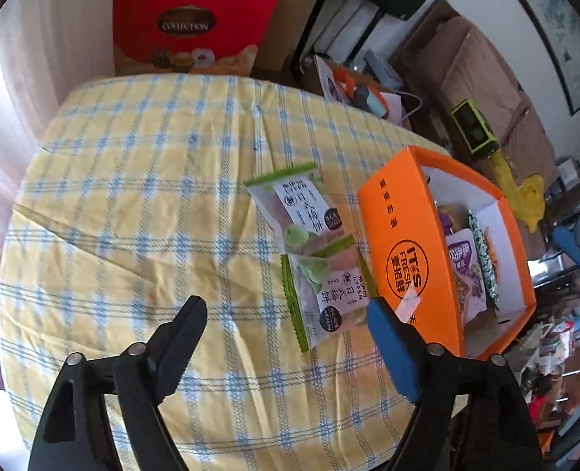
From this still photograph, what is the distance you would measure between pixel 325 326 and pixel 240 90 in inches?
9.33

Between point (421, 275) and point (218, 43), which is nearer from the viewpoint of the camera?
point (421, 275)

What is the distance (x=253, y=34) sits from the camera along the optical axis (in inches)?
14.22

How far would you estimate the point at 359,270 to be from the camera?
7.39 inches

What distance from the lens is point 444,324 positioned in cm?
12.5

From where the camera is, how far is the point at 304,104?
0.817ft

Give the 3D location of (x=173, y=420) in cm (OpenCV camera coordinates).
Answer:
(-7.3, 11.7, 10.7)

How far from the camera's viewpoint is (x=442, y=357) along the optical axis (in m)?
0.064

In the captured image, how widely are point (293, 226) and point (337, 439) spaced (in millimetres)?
169

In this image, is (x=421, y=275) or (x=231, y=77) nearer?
(x=421, y=275)

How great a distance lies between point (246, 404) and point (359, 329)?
102 mm

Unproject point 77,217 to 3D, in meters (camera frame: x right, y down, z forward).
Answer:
(-0.158, -0.013, 0.130)

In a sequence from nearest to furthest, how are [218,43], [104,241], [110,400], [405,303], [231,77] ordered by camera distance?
1. [110,400]
2. [104,241]
3. [405,303]
4. [231,77]
5. [218,43]

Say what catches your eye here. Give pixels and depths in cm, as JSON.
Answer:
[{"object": "orange box", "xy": [403, 237], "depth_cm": 16.7}]

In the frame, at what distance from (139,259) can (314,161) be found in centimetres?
16.2

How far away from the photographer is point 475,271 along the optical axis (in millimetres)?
216

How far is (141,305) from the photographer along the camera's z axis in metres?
0.129

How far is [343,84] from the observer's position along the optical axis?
1.931 ft
